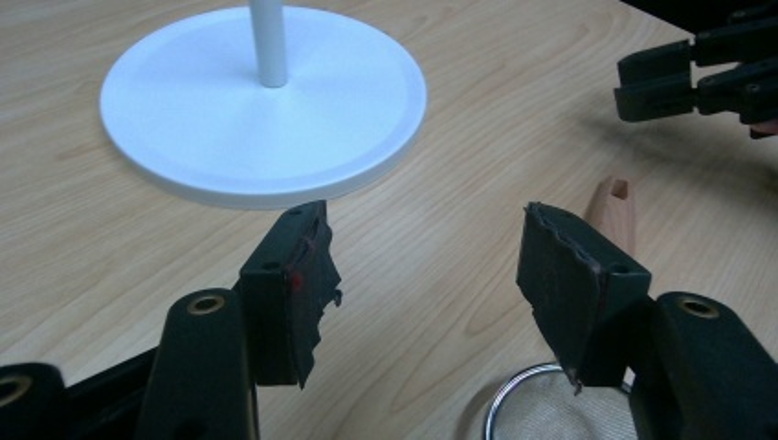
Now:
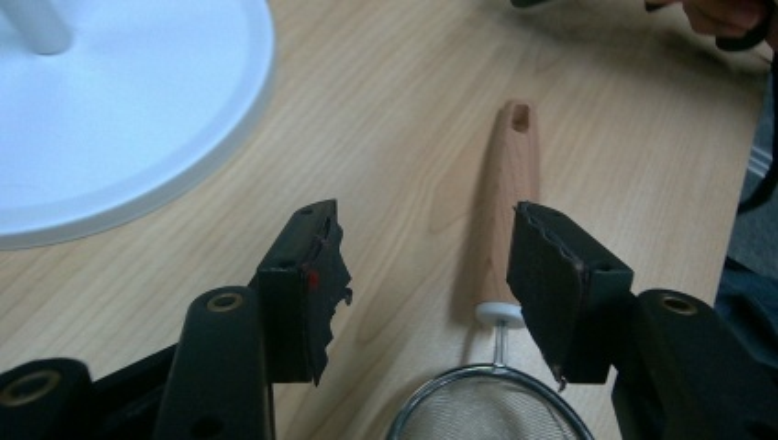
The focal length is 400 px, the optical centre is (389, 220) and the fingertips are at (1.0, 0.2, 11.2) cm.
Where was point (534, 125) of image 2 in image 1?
[632, 197]
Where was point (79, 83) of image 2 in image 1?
[287, 108]
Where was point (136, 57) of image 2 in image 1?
[328, 97]
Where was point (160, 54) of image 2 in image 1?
[345, 97]
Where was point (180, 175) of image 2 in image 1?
[345, 180]
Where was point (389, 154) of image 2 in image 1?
[505, 199]
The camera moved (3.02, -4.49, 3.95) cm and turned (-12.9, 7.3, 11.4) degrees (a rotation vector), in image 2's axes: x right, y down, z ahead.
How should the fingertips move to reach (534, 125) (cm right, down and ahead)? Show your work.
Same point in image 1: (632, 197)
Lens distortion: small
Without the rotation = (632, 197) rotated by (12.9, -7.3, -11.4) degrees = (559, 66)
Disparity in y = 66 - 125 = -59 px
Pixels from centre = 66 - 220 = -154 px
Depth = (focal length · move down - pixels from centre · move ahead) / disparity = (400 · (-4.49) - (-154) · 3.95) / (-59) = (-1796 - (-608.3)) / (-59) = -1187.7 / (-59) = 20.1 cm
Right of the camera = (x - centre x) · depth / focal length = (534 - 389) · 20.1 / 400 = 7.3 cm
Down from the camera = (y - centre y) · depth / focal length = (125 - 220) · 20.1 / 400 = -4.8 cm
From the fingertips = (right, down, depth) - fingertips = (7.3, -4.8, 20.1) - (1.0, 0.2, 11.2) = (6.3, -5.0, 8.9) cm
Would closing now pinch that exact spot? no
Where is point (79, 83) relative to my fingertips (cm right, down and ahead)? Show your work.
Same point in image 1: (287, 108)
Lens distortion: small
Without the rotation = (287, 108) rotated by (12.9, -7.3, -11.4) degrees = (185, 27)
Disparity in x = 185 - 79 = 106 px
Pixels from centre = 185 - 389 = -204 px
Depth = (focal length · move right - pixels from centre · move ahead) / disparity = (400 · 3.02 - (-204) · 3.95) / 106 = (1208 - (-805.8)) / 106 = 2013.8 / 106 = 19.0 cm
Right of the camera ≈ -14.9 cm
Down from the camera ≈ -6.6 cm
From the fingertips = (right, down, depth) - fingertips = (-14.9, -6.6, 19.0) - (1.0, 0.2, 11.2) = (-15.9, -6.8, 7.8) cm
Would closing now pinch that exact spot? no
